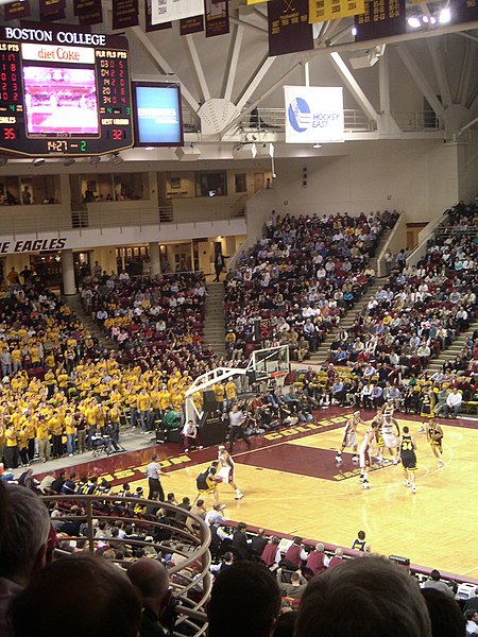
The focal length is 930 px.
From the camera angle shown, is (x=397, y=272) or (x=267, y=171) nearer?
(x=397, y=272)

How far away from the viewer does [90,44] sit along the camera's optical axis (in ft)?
82.9

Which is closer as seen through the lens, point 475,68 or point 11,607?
point 11,607

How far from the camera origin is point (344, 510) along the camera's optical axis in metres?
18.9

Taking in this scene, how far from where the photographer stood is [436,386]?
91.8ft

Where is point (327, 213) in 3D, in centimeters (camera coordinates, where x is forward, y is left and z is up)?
(4409, -421, 497)

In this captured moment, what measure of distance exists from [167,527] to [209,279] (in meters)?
41.5

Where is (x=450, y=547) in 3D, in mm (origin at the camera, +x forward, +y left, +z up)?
(16219, -3703, -4000)

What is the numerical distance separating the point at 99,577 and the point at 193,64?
29.8 meters

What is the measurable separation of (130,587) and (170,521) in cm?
1293

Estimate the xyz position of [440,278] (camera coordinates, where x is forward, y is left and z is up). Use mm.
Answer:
(34781, -7544, 1493)

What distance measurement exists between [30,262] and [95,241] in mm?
4673

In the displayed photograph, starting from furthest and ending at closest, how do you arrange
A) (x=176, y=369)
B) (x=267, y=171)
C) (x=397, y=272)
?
(x=267, y=171) > (x=397, y=272) > (x=176, y=369)

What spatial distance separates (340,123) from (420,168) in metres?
9.75

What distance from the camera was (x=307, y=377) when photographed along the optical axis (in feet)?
97.3

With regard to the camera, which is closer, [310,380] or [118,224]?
[310,380]

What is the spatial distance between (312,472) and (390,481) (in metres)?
1.98

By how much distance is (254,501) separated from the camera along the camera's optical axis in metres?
20.0

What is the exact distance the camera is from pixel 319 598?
213 centimetres

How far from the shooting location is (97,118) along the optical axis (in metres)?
25.5

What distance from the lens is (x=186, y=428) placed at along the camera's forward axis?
985 inches

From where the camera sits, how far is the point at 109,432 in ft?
82.5

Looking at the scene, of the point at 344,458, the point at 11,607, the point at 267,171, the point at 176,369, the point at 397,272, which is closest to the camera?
the point at 11,607
